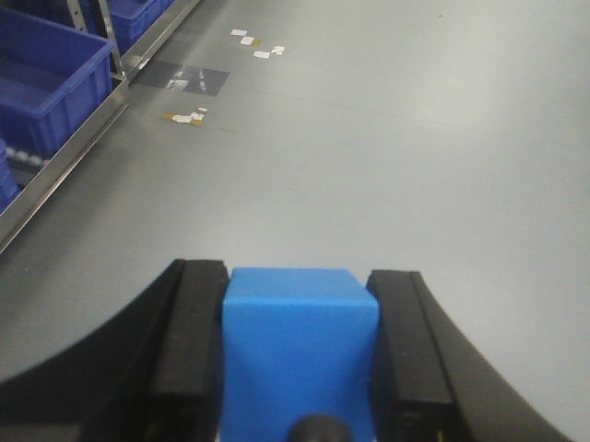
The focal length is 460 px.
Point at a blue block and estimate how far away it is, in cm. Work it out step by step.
Pixel: (300, 350)
Edges: (298, 419), (302, 269)
Apparent span = √((302 − 298)² + (419 − 269)²) = 150 px
Physical span ≈ 3.7 cm
Depth = focal length × physical span ÷ apparent span = 460 × 3.7 ÷ 150 = 11.3 cm
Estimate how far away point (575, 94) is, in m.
1.793
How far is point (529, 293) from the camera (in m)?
1.178
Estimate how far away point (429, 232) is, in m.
1.306
